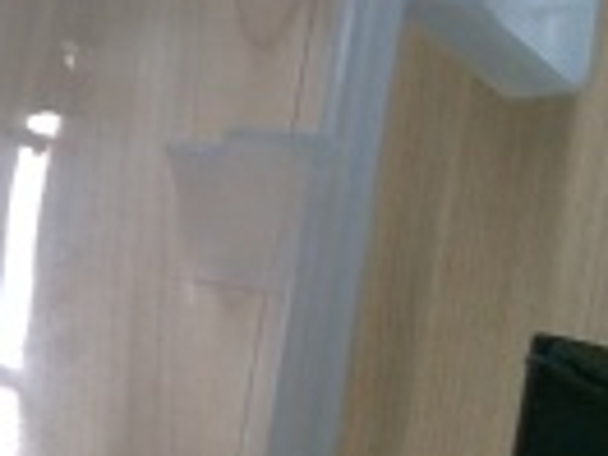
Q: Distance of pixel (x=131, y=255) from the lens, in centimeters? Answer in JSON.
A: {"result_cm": 21.7}
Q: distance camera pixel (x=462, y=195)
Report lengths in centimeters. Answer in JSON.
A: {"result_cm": 22.4}
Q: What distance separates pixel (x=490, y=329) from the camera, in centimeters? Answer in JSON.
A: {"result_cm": 21.9}
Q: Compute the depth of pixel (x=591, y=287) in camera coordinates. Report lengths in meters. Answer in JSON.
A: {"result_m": 0.222}
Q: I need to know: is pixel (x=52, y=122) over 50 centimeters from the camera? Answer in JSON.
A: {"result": false}
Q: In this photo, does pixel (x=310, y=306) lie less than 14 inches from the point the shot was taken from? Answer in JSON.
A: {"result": true}
